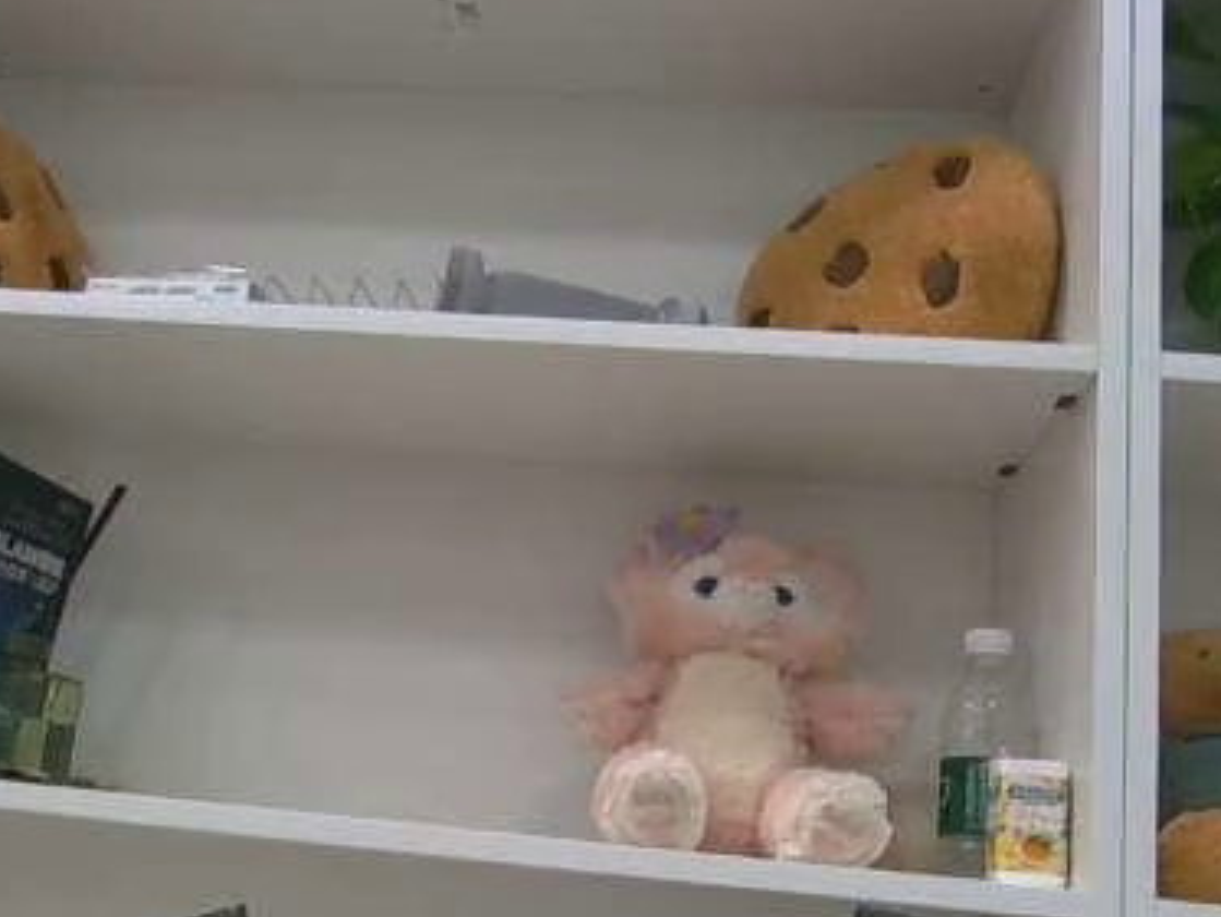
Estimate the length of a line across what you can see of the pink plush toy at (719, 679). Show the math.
Actual size: about 18.5 cm
Endpoints: (626, 671), (887, 696)
Size in the image = sqrt((887 - 626)^2 + (696 - 671)^2) = 262 px
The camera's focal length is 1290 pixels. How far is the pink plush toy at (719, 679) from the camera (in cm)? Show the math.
Depth = focal length * actual size / size in the image = 1290 * 18.5 / 262 = 91.1 cm
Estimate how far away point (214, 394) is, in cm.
101.6
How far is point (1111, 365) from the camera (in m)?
0.816
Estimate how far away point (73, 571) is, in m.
1.110
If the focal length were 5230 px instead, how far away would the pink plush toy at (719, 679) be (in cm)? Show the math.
Depth = focal length * actual size / size in the image = 5230 * 18.5 / 262 = 369.3 cm
